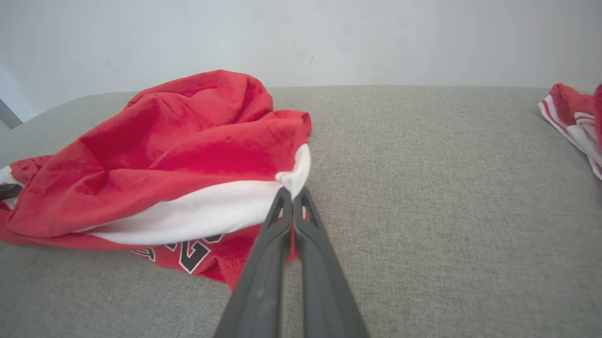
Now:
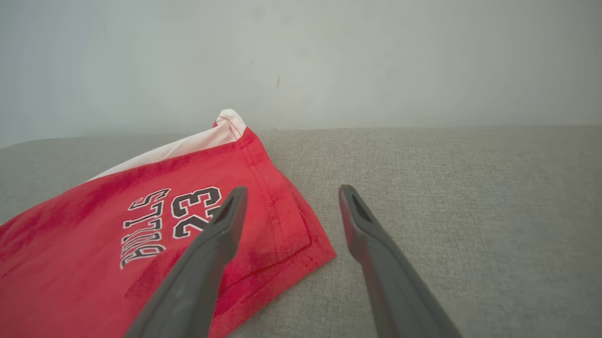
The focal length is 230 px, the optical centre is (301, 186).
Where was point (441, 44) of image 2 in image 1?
[429, 38]
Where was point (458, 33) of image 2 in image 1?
[440, 31]
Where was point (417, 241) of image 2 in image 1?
[398, 117]
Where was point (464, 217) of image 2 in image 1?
[424, 111]
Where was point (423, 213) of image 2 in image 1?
[403, 109]
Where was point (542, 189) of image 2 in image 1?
[468, 104]
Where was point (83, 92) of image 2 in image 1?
[150, 51]
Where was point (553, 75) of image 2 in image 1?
[504, 66]
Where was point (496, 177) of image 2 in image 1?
[445, 99]
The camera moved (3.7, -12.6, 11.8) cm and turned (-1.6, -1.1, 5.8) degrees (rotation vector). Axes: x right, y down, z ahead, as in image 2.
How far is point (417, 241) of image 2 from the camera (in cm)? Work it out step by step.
In image 1: (398, 117)
Lens distortion: small
Without the rotation = (398, 117) rotated by (1.6, 1.1, -5.8) degrees = (396, 99)
Shift in y = 99 - 241 = -142 px
Pixels from centre = 99 - 186 = -87 px
Depth = (focal length * move down - pixels from centre * move ahead) / shift = (230 * (-12.6) - (-87) * 11.8) / (-142) = (-2898 - (-1026.6)) / (-142) = -1871.4 / (-142) = 13.2 cm
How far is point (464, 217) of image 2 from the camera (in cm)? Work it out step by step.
In image 1: (424, 111)
Lens distortion: small
Without the rotation = (424, 111) rotated by (1.6, 1.1, -5.8) degrees = (422, 90)
Shift in y = 90 - 217 = -127 px
Pixels from centre = 90 - 186 = -96 px
Depth = (focal length * move down - pixels from centre * move ahead) / shift = (230 * (-12.6) - (-96) * 11.8) / (-127) = (-2898 - (-1132.8)) / (-127) = -1765.2 / (-127) = 13.9 cm
